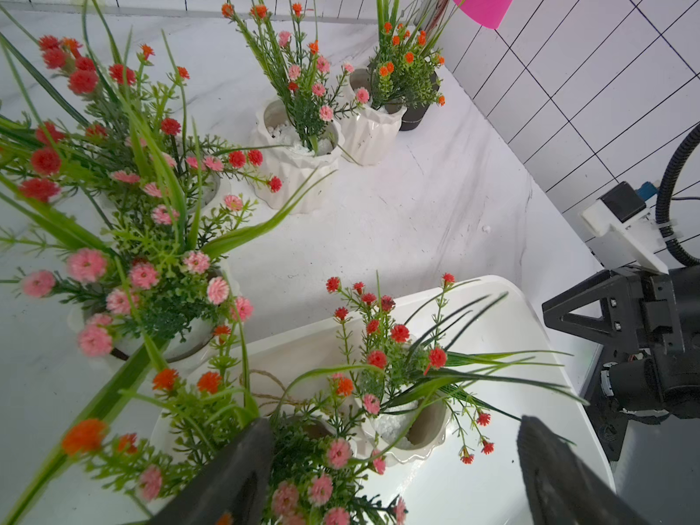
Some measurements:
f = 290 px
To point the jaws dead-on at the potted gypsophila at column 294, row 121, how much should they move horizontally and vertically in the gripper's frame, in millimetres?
left by 86 mm / up by 75 mm
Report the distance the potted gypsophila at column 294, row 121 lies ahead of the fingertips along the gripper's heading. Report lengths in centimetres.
about 23.4 cm
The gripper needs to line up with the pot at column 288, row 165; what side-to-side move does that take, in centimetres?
left by 9.3 cm
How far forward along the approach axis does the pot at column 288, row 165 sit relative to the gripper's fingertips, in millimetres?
about 223 mm
